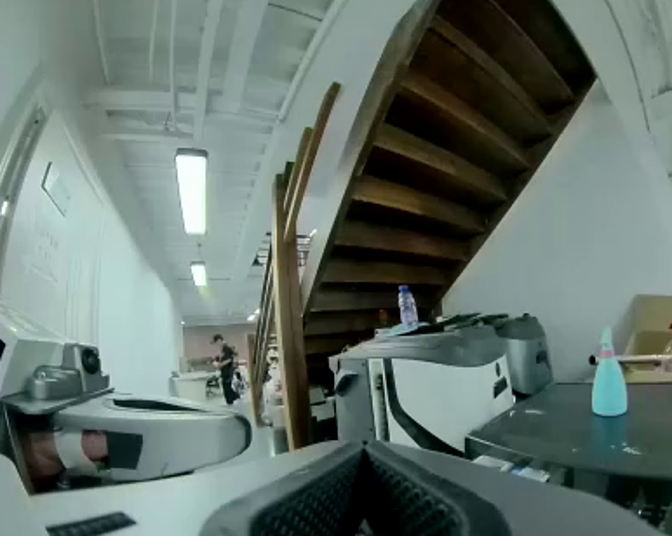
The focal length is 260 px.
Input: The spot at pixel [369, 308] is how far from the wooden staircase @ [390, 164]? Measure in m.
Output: 1.11 metres
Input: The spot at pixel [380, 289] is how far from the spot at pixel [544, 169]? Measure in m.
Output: 1.53 metres
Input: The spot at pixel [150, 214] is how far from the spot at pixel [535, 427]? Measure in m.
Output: 3.55 metres
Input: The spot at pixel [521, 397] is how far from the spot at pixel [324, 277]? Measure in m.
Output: 1.34 metres
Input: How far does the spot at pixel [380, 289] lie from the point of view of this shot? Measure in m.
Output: 2.08 metres
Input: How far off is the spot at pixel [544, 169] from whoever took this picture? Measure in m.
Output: 1.47 metres
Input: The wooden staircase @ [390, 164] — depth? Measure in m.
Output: 1.33 metres
